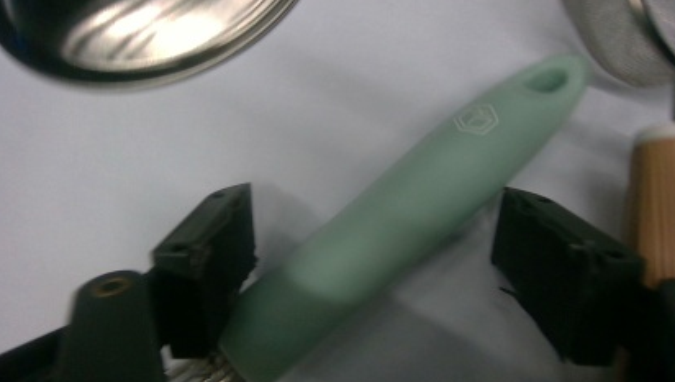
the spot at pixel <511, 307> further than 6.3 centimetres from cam Yes
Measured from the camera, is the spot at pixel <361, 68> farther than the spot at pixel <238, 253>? Yes
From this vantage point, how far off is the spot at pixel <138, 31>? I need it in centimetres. About 14 centimetres
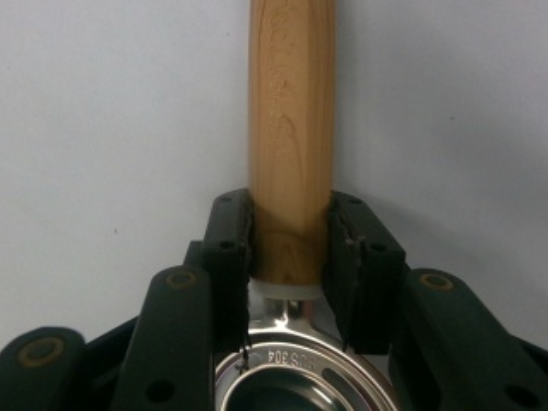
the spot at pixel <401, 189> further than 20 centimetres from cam No
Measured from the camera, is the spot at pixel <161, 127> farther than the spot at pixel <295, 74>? Yes
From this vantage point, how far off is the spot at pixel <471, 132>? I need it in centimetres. About 11 centimetres
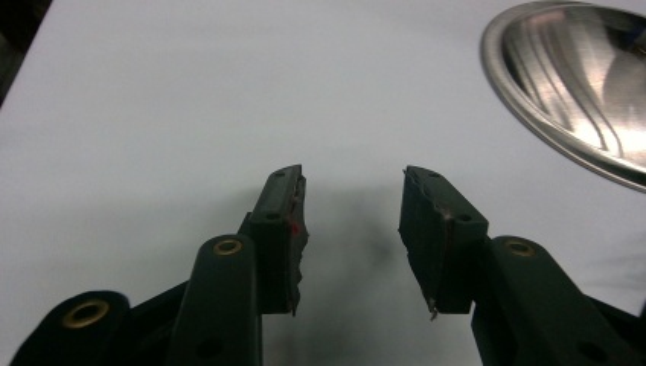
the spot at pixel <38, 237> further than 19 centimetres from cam No
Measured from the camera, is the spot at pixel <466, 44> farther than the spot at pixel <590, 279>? Yes
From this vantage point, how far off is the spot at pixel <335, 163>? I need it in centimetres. About 13 centimetres
